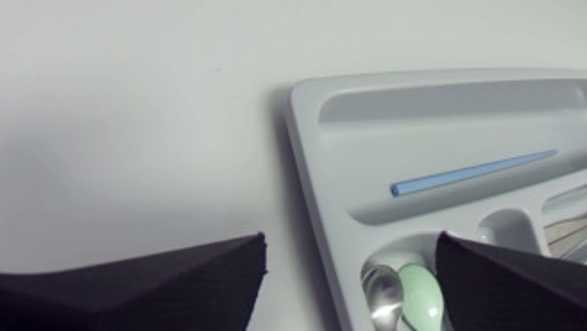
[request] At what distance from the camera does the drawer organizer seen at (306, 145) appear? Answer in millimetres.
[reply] The depth is 195 millimetres.
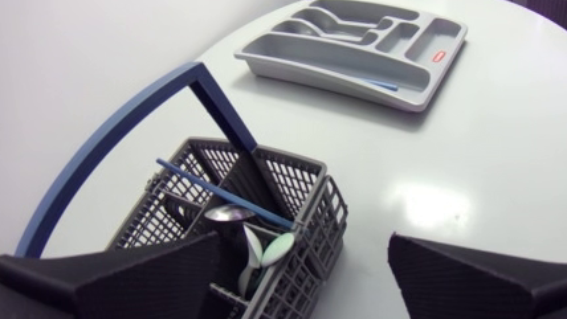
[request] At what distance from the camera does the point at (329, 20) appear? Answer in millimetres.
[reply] The depth is 591 millimetres.
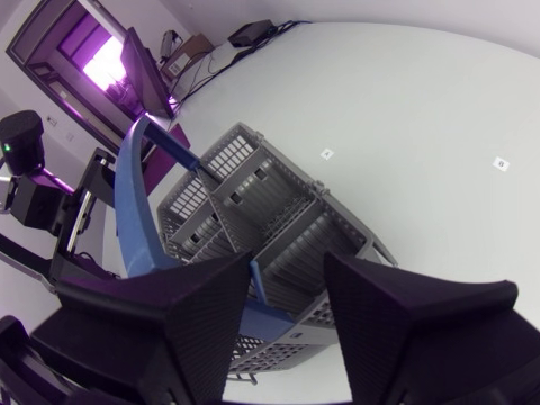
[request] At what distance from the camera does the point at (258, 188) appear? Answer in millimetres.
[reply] The depth is 272 millimetres.
